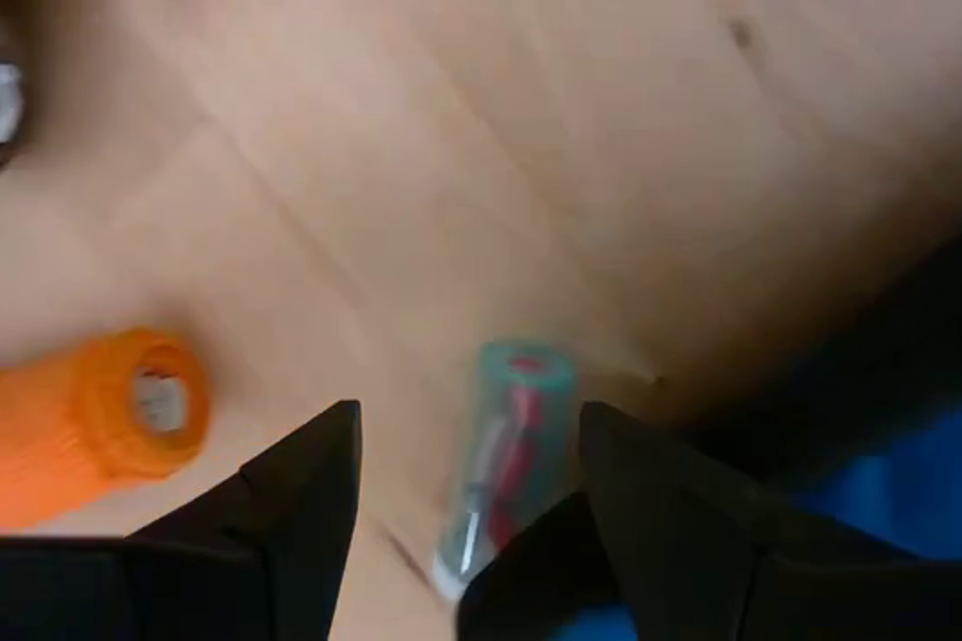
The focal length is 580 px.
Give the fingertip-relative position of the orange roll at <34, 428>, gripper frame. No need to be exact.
9 centimetres to the left; 1 centimetre down; 1 centimetre forward
